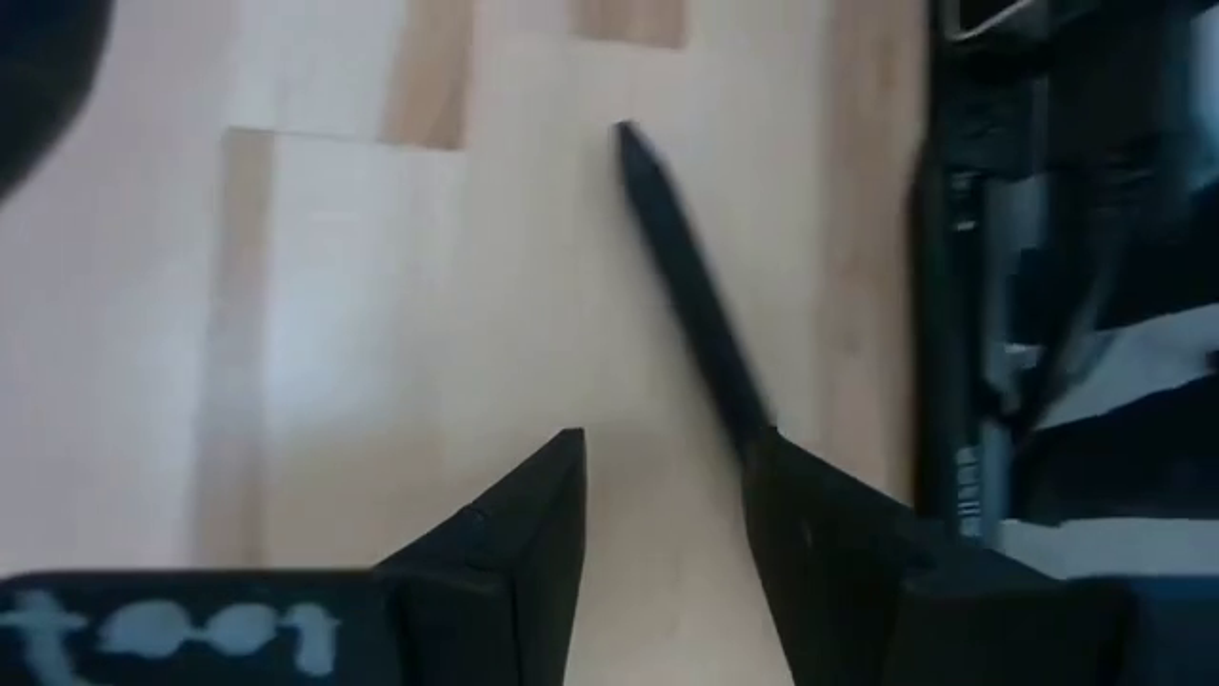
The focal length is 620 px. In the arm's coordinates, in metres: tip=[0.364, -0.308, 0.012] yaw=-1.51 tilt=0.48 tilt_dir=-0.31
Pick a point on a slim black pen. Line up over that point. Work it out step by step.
Slim black pen: pixel (688, 286)
Where the gripper would land: (654, 452)
Error right in the picture ≈ 0.006 m
Error up in the picture ≈ 0.032 m
Picture right, in the arm's axes = (cos(yaw), sin(yaw)) = (cos(-1.51), sin(-1.51)) = (0.061, -0.998)
Picture up, in the arm's axes = (-sin(yaw), cos(yaw)) = (0.998, 0.061)
Move = error right * picture right + error up * picture up = 0.006 * (0.061, -0.998) + 0.032 * (0.998, 0.061) = (0.032, -0.004) m
Target = tip + move = (0.364, -0.308) + (0.032, -0.004) = (0.396, -0.312) m
Length of the move = sqrt(0.032^2 + (-0.004)^2) = 0.032 m
Already lined up (within 0.02 m)? 0.032 >= 0.02, so no
